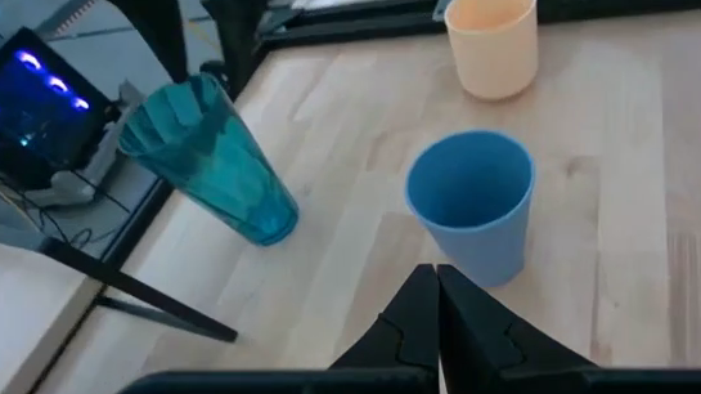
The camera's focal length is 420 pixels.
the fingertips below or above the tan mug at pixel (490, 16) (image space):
below
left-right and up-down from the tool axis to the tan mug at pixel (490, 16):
right: 85 millimetres and up: 101 millimetres
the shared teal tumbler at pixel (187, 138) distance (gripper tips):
265 millimetres
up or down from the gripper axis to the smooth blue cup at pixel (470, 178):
down
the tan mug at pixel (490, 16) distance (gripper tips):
400 millimetres
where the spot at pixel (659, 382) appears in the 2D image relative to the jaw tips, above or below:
below
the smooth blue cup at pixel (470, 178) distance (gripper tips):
209 millimetres
